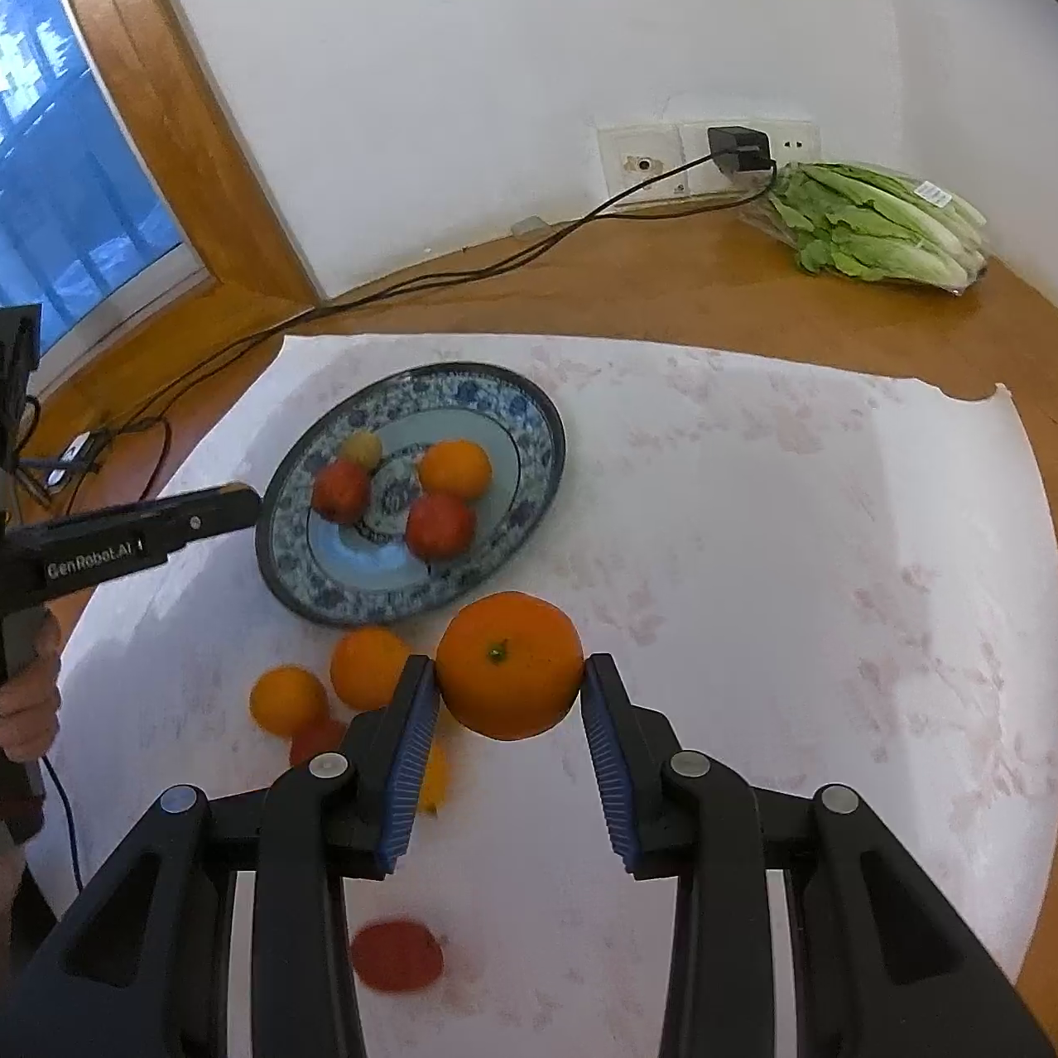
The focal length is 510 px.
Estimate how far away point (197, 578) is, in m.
0.284
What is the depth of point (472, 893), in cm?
15.5
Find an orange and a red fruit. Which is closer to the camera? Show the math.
Orange: at (509, 660), depth: about 10.9 cm
Red fruit: at (339, 499), depth: about 24.8 cm
Comparison: 10.9 < 24.8
Answer: orange
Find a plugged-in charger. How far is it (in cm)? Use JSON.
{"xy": [739, 147], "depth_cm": 33.3}
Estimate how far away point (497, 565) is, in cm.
21.1
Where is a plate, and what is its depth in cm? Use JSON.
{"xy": [334, 574], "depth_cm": 24.9}
